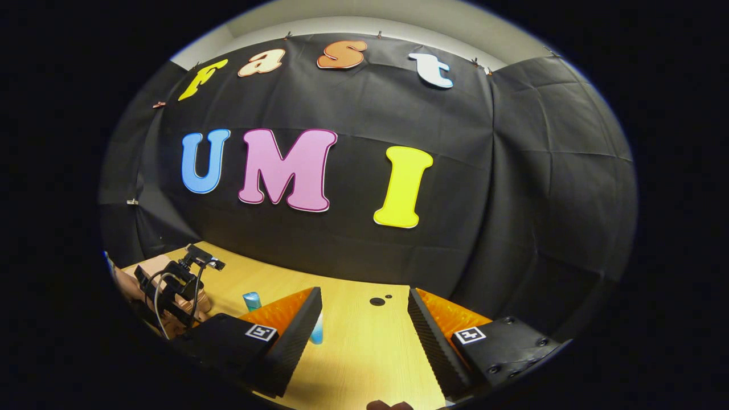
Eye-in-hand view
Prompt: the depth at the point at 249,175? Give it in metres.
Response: 0.562 meters.

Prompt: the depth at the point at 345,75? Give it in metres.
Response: 0.505 meters.

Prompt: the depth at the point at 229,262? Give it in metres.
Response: 0.619 meters.

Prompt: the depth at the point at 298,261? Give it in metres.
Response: 0.670 meters.

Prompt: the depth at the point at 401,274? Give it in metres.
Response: 0.691 meters.

